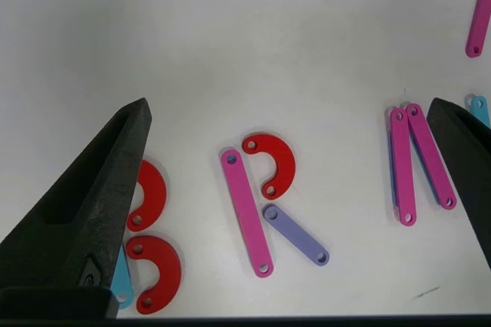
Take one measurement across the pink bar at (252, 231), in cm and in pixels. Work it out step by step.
Physical size ≈ 13.3 cm
Edge pixels: (228, 149), (266, 276)
Size in the image = √((266 - 228)² + (276 - 149)²) = 133 px
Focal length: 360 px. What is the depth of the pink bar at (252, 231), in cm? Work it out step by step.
Distance from the camera = focal length · physical size / size in the image = 360 · 13.3 / 133 = 36.0 cm
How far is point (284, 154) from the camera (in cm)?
37.1
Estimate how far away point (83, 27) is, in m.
0.34
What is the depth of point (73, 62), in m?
0.33
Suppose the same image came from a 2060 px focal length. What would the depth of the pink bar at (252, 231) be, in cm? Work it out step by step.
Distance from the camera = focal length · physical size / size in the image = 2060 · 13.3 / 133 = 206.0 cm
